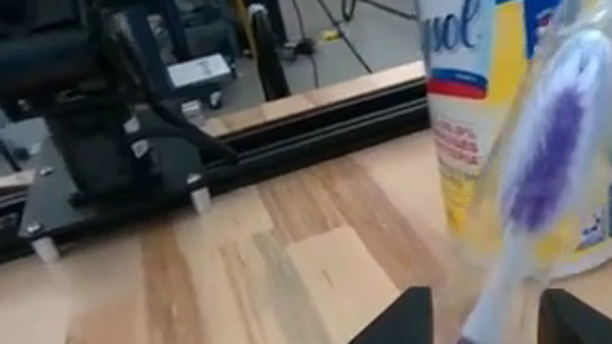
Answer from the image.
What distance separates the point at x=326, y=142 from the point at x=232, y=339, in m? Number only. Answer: 0.212
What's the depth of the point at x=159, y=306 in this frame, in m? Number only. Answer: 0.379
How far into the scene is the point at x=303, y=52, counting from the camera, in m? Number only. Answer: 3.672
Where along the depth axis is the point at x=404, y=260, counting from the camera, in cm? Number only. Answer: 35.9
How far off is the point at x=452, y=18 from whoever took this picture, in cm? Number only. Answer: 26.9
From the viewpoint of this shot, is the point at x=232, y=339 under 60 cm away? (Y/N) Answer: Y.
